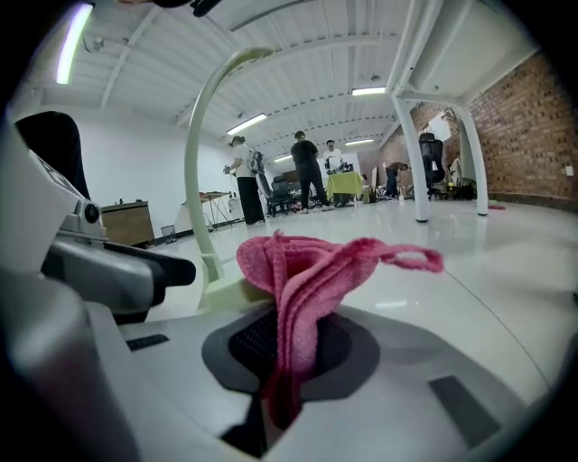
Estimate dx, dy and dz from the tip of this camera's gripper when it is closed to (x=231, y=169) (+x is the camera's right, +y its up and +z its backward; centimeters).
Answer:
(-96.6, 104.7, -185.8)

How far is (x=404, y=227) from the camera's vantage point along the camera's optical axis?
537 millimetres

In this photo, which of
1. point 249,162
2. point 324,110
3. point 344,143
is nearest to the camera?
point 249,162

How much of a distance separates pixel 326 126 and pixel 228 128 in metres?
3.226

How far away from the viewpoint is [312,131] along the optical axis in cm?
424.3

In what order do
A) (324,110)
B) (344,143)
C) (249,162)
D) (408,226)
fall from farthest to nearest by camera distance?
1. (344,143)
2. (324,110)
3. (249,162)
4. (408,226)

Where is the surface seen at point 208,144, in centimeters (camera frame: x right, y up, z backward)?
(-244.3, 250.8, -319.3)

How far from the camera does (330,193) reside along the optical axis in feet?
9.169

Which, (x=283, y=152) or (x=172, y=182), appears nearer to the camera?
(x=172, y=182)

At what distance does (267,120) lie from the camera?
3.227 meters

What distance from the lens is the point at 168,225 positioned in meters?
2.258

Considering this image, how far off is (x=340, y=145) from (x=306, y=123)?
83.65 inches

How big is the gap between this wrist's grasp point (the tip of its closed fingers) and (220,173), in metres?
4.524

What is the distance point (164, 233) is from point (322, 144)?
20.741 ft

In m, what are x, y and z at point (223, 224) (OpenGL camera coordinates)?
(-1.974, 0.205, -3.654)

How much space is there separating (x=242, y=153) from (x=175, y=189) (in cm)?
189.3

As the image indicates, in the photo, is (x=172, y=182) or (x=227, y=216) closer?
(x=172, y=182)

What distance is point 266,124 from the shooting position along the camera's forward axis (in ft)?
11.362

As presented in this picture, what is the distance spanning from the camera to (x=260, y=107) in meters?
2.706

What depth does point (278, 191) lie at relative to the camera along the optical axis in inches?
146.64

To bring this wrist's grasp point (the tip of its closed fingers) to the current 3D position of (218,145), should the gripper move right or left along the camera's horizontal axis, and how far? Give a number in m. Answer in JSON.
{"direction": "left", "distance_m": 2.307}

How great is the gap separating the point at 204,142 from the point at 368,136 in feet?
19.815

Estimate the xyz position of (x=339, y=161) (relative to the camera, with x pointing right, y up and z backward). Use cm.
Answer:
(111.4, 167.1, -298.7)

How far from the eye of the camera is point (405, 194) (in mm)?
2731

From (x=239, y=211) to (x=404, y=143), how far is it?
5.625 m
